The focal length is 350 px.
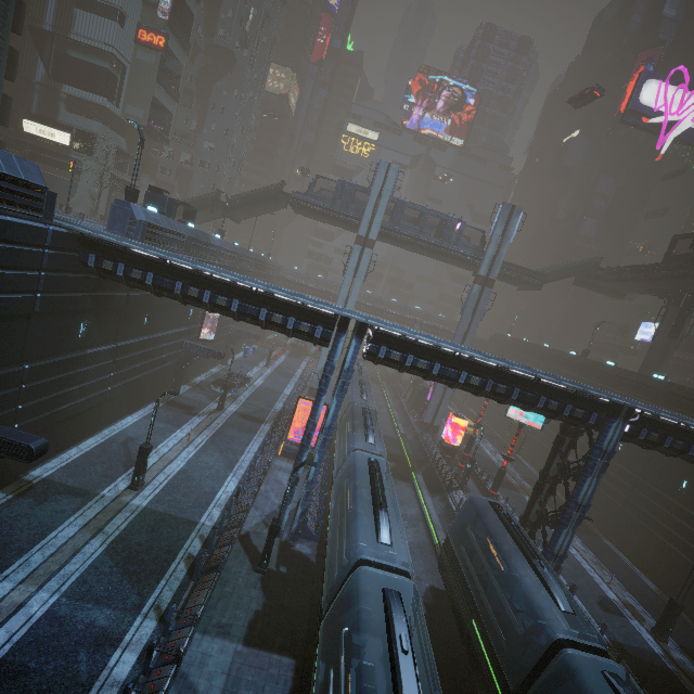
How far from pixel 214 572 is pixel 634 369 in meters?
58.5

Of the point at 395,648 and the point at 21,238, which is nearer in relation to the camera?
the point at 395,648

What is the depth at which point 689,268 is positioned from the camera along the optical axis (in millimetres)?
30203

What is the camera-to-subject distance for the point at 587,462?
1722cm

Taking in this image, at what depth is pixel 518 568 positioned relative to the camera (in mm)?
15836

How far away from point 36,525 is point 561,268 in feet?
159

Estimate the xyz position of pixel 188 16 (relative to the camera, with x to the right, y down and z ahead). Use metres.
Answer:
(-19.73, -41.01, 43.09)

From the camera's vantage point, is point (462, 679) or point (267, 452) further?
point (267, 452)

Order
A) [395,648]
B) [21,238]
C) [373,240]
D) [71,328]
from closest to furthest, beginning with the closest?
[395,648] < [21,238] < [71,328] < [373,240]

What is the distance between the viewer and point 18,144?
3888 centimetres

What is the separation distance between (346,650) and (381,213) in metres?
36.0

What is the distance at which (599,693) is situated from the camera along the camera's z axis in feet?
36.0

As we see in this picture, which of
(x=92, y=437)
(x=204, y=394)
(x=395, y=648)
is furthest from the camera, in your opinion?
(x=204, y=394)

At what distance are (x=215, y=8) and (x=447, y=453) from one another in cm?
7289

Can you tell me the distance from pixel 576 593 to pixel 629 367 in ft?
137

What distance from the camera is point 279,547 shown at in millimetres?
17391

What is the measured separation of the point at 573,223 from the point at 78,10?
8263 centimetres

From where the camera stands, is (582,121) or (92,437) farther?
(582,121)

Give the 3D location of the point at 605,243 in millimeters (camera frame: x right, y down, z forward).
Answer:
(48212, -19305, 64688)

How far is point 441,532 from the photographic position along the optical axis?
23.5 metres

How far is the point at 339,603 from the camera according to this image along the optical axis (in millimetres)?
11469

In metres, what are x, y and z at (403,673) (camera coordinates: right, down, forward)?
(1.31, 7.51, 7.97)

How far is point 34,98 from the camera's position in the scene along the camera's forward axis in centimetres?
3806
